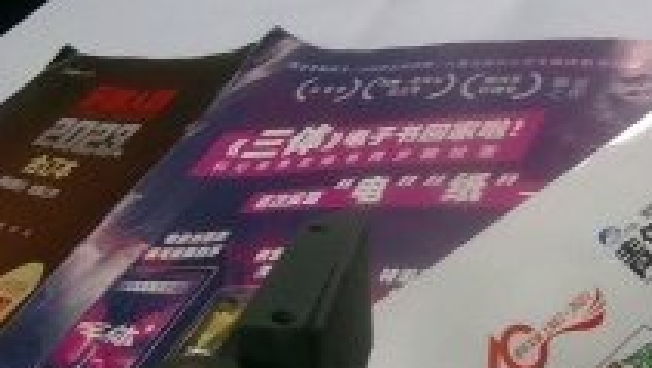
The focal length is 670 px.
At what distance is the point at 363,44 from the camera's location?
1.064 ft

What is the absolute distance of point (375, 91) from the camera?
25.5 centimetres

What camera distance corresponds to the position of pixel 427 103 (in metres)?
0.23

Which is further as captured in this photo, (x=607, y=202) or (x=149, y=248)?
(x=149, y=248)

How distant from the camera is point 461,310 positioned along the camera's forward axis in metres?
0.14

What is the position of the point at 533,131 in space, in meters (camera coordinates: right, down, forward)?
(0.062, -0.016, 0.196)

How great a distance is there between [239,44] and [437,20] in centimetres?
12.2

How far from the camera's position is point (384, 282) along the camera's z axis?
0.18 meters

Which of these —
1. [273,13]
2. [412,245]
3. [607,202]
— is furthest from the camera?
[273,13]

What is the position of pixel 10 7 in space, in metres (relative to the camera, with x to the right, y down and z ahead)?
(-0.601, -0.342, 1.466)

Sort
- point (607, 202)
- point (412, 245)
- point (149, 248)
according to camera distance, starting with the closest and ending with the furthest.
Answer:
point (607, 202) → point (412, 245) → point (149, 248)

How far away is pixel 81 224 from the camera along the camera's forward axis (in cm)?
29.7

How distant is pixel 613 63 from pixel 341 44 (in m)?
0.16

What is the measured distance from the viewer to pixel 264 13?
40.6cm

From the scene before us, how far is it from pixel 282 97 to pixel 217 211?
6.5 cm

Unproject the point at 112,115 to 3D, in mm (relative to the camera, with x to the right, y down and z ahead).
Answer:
(-107, -35, 377)

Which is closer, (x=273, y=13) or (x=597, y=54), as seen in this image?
(x=597, y=54)

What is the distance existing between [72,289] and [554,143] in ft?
0.54

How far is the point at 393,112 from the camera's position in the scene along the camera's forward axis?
238 millimetres

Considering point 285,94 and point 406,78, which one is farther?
point 285,94

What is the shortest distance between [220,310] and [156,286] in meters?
0.03

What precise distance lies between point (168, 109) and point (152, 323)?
0.16 metres

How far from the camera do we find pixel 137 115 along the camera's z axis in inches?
14.26
